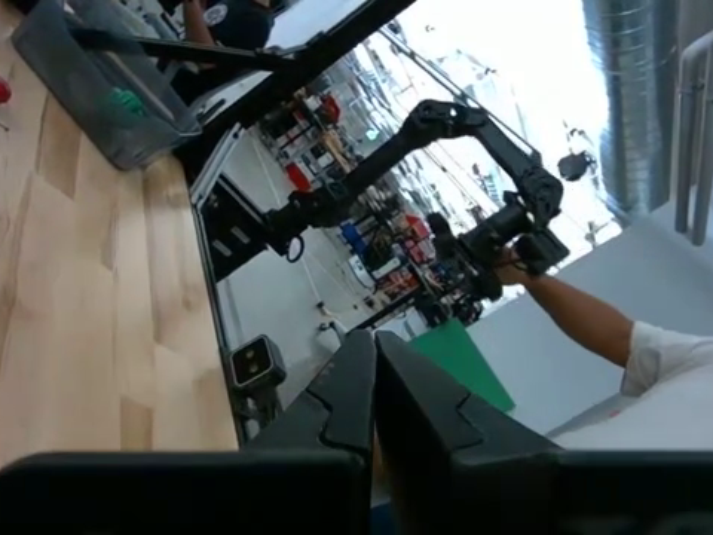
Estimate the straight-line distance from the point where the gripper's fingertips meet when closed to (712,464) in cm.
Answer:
7.7

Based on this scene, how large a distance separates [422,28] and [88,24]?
438.5cm

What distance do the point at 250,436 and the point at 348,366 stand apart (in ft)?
1.329

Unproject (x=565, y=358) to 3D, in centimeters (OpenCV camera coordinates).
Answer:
(138.0, 60.7, 323.0)

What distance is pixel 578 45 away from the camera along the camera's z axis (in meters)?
3.127

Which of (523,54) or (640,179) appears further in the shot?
(523,54)

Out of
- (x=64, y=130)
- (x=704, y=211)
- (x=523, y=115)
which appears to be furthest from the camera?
(x=523, y=115)

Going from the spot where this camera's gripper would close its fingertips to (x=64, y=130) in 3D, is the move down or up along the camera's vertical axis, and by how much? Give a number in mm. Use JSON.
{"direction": "up", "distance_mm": 163}

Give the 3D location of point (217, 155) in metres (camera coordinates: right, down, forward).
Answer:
(-0.217, -0.175, 0.744)

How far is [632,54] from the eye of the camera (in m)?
2.799

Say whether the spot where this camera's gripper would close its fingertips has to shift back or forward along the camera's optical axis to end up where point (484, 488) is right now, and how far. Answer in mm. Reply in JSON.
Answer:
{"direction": "back", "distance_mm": 60}

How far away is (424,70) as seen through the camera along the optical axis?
438.9 centimetres

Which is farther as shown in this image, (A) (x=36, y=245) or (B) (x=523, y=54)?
(B) (x=523, y=54)

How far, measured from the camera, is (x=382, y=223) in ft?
14.178

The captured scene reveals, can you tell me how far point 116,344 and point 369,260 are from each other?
12.762 feet

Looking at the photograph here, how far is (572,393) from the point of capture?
312.3 centimetres

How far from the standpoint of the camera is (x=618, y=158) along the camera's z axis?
10.881ft

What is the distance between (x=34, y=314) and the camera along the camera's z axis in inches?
12.18

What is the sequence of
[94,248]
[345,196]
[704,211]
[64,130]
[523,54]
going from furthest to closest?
[523,54] > [704,211] > [345,196] > [64,130] > [94,248]

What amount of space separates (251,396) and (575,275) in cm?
341.1

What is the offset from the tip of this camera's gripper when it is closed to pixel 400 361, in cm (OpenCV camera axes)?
(0.2, -0.3, -2.3)

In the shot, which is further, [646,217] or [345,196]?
[646,217]

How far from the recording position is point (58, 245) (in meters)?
0.370

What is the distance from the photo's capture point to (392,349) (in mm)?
94

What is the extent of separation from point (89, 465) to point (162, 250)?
1.737ft

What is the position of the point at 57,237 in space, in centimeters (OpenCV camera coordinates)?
(-24.1, -2.5, 37.5)

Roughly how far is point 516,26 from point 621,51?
108.1cm
